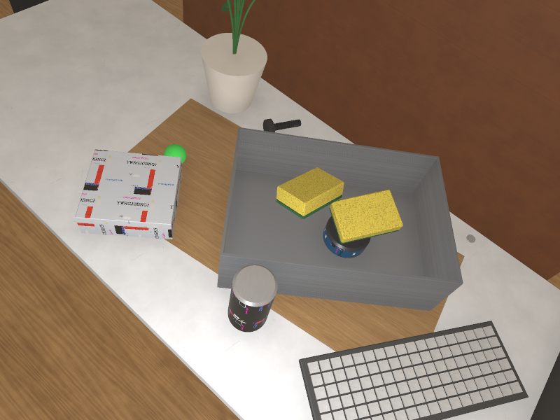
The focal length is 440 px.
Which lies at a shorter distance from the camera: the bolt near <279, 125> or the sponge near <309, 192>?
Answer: Pretty sure it's the sponge.
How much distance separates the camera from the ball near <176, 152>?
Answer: 84.9cm.
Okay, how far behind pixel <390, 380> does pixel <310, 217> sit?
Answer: 16.2cm more distance.
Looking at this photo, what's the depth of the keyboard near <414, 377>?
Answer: Roughly 70.9cm.
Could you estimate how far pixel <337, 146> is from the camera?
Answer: Depth: 82.5cm.
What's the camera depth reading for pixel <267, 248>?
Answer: 80.8cm from the camera.
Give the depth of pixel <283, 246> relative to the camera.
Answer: 81.7cm or so.
